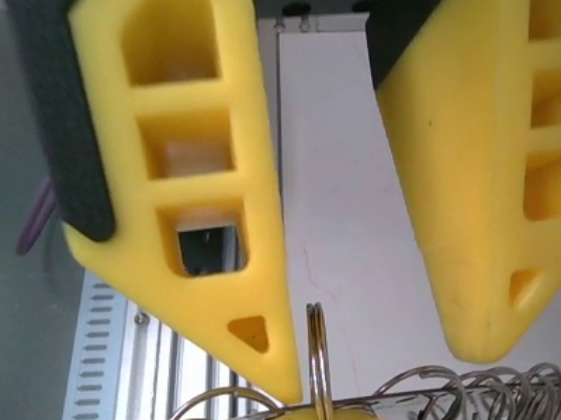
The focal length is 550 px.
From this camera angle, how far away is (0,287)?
487 mm

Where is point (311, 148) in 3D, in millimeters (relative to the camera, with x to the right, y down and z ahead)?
(31, -61, 551)

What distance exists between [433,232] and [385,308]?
380 millimetres

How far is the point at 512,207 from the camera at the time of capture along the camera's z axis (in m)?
0.075

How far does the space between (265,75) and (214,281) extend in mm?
557

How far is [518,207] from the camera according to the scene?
75 millimetres

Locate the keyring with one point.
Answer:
(322, 351)

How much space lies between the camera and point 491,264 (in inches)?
3.01

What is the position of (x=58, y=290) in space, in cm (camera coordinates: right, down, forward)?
(-18.9, 6.9, 48.3)

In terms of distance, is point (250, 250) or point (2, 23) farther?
point (2, 23)

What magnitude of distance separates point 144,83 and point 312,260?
16.69 inches

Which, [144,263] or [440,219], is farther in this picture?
[440,219]

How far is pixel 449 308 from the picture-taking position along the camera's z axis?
90 mm

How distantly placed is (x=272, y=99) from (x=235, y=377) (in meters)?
0.291

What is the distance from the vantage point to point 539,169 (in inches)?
3.27

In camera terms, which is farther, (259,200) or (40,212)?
(40,212)

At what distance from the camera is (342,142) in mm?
553

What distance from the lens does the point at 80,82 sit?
64 millimetres
